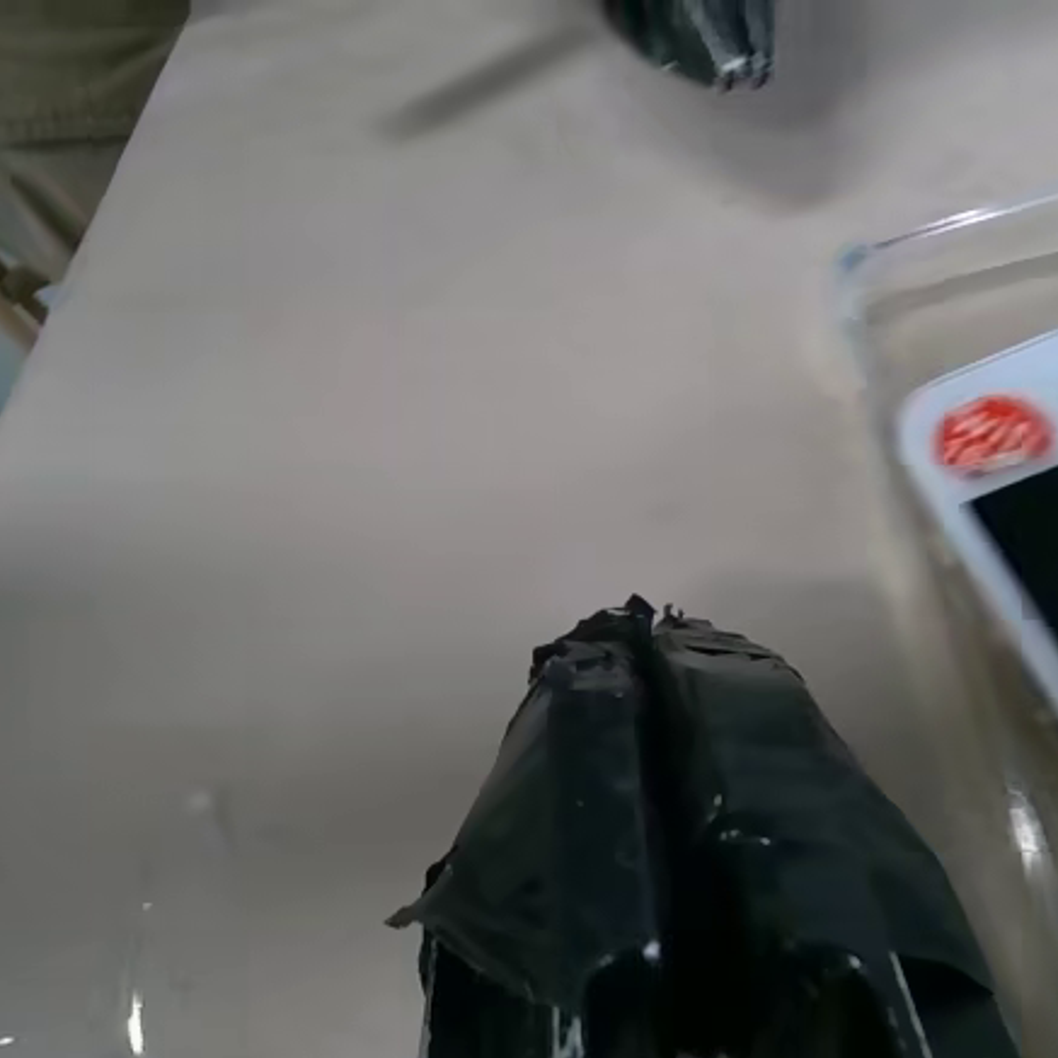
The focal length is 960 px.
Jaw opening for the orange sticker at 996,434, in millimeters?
14
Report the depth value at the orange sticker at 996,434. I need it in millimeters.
111
